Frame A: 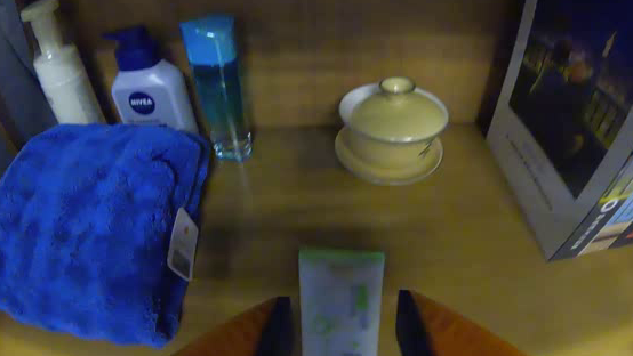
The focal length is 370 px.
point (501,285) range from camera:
24 centimetres
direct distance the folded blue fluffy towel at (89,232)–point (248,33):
23 centimetres
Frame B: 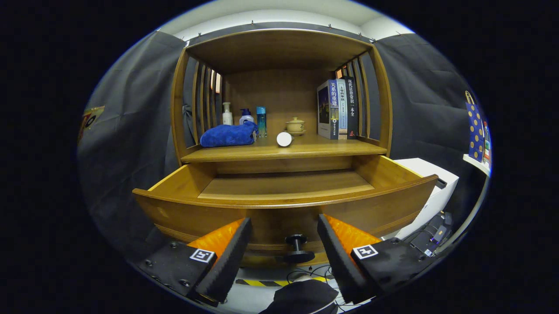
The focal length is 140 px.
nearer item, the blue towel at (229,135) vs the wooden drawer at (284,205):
the wooden drawer
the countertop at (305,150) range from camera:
36 centimetres
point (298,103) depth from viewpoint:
64 centimetres
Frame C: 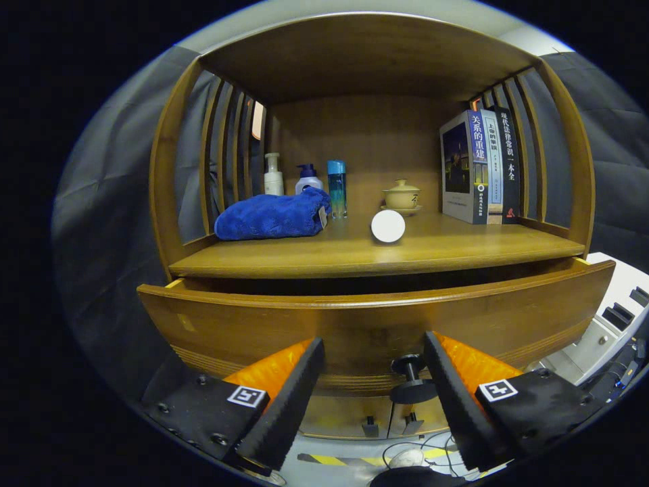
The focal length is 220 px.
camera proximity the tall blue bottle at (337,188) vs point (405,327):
point (405,327)
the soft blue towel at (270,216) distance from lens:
34 centimetres
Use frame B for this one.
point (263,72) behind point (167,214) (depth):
42 centimetres
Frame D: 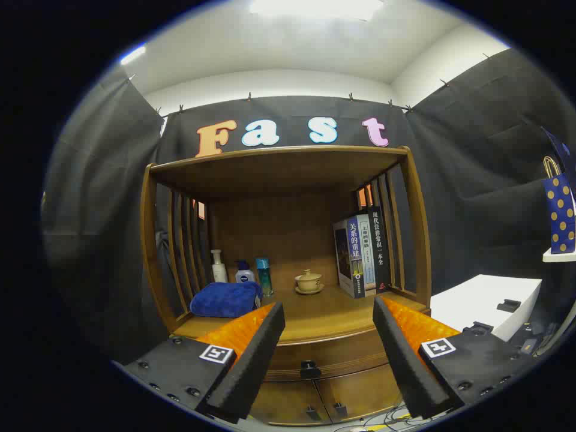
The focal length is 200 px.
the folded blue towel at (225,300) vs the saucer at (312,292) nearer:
the folded blue towel
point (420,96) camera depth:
117 centimetres
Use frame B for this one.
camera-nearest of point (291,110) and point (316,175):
point (316,175)
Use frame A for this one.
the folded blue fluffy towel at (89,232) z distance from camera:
22 centimetres
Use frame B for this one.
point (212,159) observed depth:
34 centimetres
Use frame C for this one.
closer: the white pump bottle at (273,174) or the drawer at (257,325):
the drawer
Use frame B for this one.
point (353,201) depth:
14 centimetres
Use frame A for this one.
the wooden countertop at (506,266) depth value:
25 centimetres
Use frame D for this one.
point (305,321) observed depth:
40 centimetres
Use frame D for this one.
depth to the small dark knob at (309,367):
29 centimetres
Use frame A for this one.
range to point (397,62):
33 centimetres
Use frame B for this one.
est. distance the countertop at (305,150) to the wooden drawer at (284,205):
24 centimetres
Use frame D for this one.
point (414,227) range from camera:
36 centimetres
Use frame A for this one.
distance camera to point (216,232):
30 centimetres
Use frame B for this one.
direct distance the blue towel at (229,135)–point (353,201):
42 centimetres
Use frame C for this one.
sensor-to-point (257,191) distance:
52 centimetres
